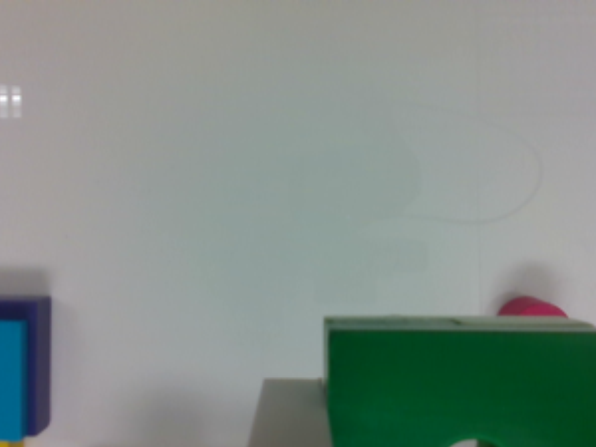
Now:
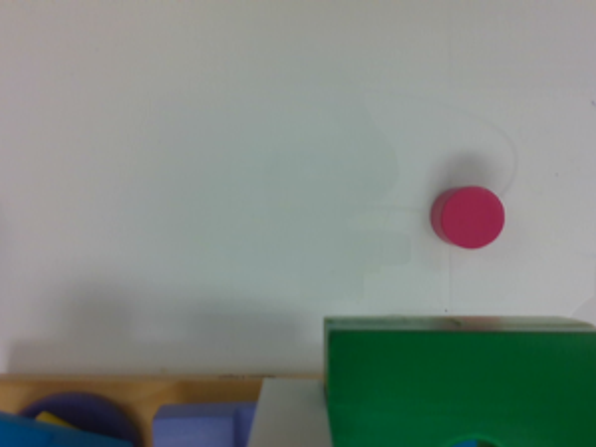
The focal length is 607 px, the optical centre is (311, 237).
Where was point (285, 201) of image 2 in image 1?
[352, 312]
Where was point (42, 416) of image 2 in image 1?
out of view
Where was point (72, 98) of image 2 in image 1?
[149, 216]
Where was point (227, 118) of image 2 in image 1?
[296, 232]
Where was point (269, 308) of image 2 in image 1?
hidden
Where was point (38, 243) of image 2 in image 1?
[116, 354]
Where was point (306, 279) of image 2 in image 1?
hidden
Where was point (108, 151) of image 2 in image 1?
[183, 266]
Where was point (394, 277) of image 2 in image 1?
hidden
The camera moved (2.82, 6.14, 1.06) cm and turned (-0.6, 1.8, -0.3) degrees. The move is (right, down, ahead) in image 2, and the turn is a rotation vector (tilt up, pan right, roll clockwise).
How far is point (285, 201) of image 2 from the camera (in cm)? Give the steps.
Same point in image 1: (352, 312)
Lens distortion: small
Corrected for the turn = (352, 312) rotated by (0.6, -1.8, 0.3) degrees = (332, 306)
Disparity in y = 306 - 201 = 105 px
Pixels from centre = 306 - 237 = 69 px
Depth = (focal length * move down - pixels from centre * move ahead) / disparity = (607 * 6.14 - 69 * 1.06) / 105 = (3726.98 - 73.14) / 105 = 3653.84 / 105 = 34.8 cm
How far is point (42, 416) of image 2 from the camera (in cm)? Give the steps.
Same point in image 1: out of view, so can't triangulate
Depth ≈ 30.7 cm
